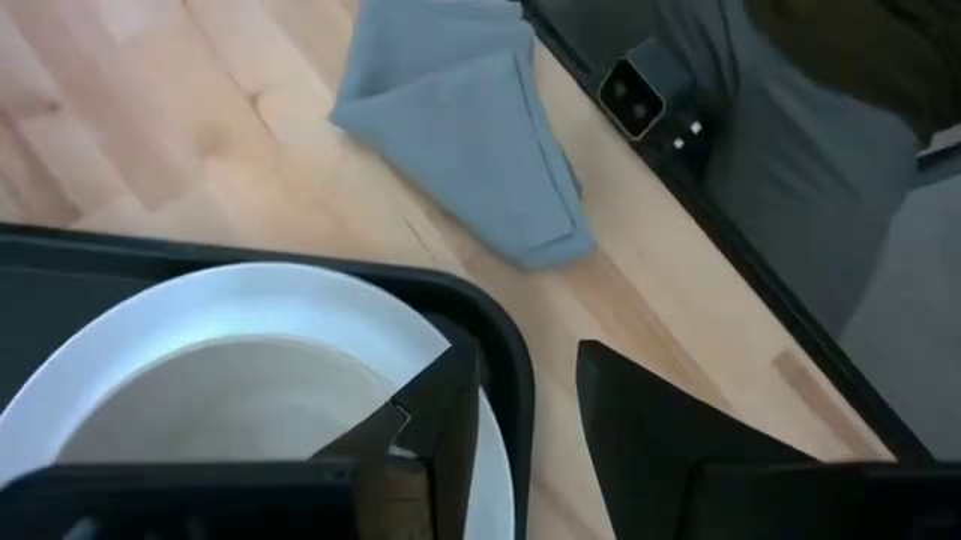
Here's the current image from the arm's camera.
The sideways correction needed to align the end effector with the plate located at 301,293 is 0.120 m to the left.
The fingertips would come level with the plate located at 301,293 after a forward move of 0.171 m.
